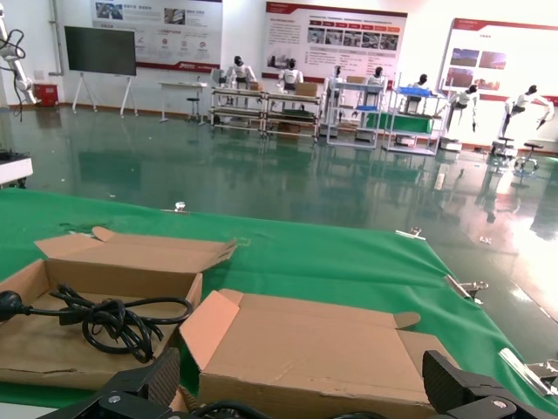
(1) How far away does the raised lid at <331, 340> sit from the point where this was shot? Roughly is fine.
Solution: It's about 42 cm away.
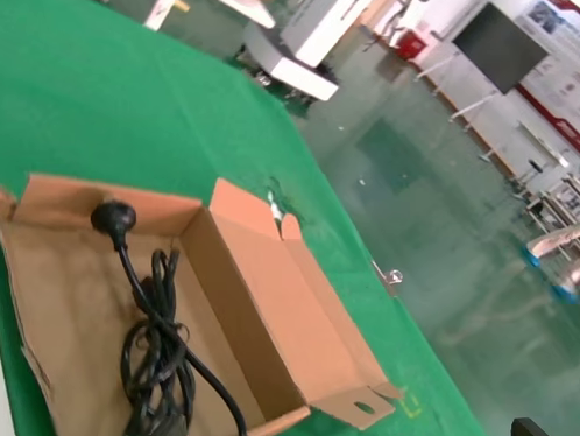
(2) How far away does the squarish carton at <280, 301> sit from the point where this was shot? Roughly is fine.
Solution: It's about 52 cm away.
